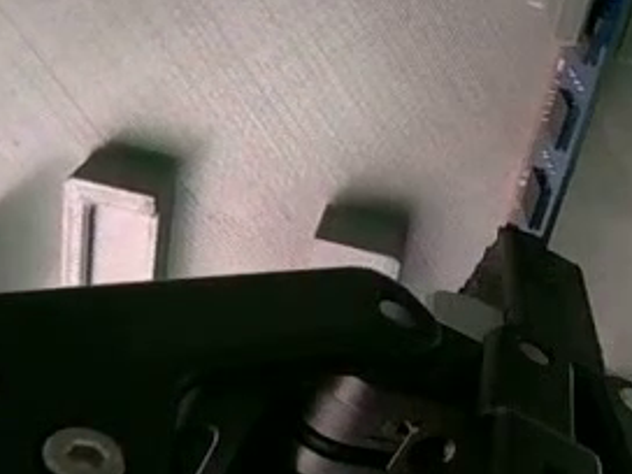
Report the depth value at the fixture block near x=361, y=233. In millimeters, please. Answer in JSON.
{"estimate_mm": 183}
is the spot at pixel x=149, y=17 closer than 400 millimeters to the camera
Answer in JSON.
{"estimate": true}
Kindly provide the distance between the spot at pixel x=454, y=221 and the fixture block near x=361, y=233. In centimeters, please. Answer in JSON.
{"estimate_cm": 1.9}
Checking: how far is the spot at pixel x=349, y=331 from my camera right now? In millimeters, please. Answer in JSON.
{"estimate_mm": 109}
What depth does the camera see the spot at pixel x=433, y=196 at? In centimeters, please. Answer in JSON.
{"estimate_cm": 18.3}
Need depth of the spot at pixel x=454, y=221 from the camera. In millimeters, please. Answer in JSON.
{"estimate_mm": 185}
